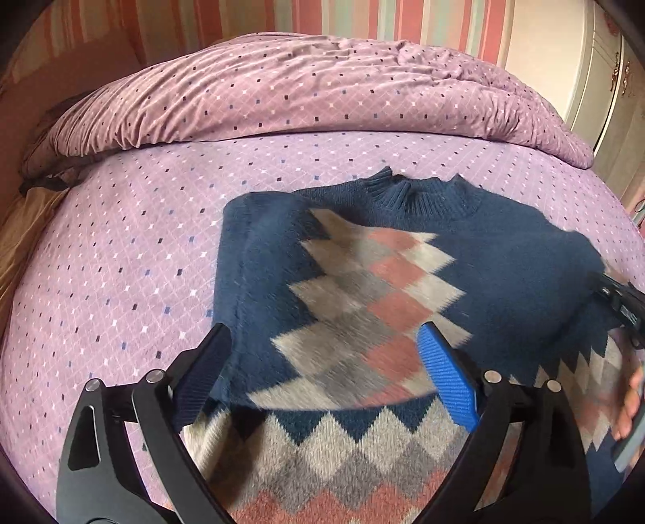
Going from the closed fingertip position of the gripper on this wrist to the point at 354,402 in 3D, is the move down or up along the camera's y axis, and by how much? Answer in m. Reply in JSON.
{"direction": "down", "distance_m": 0.064}

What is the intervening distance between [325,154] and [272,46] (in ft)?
1.061

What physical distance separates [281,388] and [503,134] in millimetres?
690

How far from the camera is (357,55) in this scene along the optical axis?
0.431 meters

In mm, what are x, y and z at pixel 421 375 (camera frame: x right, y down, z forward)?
(74, 88, 162)

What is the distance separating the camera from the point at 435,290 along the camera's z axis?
0.210m

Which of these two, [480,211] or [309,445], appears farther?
[480,211]

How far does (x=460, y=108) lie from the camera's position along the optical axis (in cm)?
39.4

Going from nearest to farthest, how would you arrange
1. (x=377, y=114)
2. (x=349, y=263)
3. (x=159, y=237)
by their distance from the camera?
(x=349, y=263) → (x=159, y=237) → (x=377, y=114)

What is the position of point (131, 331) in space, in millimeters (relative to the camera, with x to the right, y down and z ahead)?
(-209, 80, 206)

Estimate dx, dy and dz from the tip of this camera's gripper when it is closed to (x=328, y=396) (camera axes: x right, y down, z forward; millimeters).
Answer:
(5, 59, 21)

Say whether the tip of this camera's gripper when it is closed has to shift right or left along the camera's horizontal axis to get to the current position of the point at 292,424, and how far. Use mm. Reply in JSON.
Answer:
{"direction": "left", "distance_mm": 22}

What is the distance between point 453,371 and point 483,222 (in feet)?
0.854

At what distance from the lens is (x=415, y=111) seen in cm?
39.5

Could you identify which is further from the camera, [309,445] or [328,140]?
[328,140]

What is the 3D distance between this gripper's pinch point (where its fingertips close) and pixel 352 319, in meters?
0.060

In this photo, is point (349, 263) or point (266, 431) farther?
point (349, 263)

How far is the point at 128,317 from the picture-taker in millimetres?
216

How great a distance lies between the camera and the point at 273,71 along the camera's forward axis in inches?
14.82

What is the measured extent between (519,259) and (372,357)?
225mm

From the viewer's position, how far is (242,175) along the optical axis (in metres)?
0.350

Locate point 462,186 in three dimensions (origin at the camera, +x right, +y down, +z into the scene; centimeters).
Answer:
(19.5, -10.1, 29.6)

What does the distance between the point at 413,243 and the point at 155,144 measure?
1.984 feet

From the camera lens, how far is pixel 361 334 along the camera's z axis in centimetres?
17.9

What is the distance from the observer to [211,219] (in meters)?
0.300

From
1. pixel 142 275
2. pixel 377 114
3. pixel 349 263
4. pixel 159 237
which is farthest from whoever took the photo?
pixel 377 114

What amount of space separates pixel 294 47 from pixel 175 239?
470 mm
